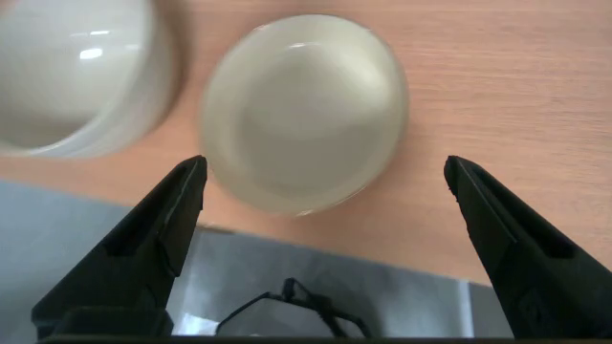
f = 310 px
Q: What's the range from the camera to the spot at (375, 117)? Answer in a sentence.
A: Seen from the camera, the spot at (375, 117) lies at a depth of 23.7 cm.
Q: Give the depth of the spot at (381, 31) relative to the camera. Answer in a sentence.
A: From the lens, the spot at (381, 31) is about 26.7 cm away.
Q: is the camera less than 9 cm away from the spot at (442, 237)
A: no
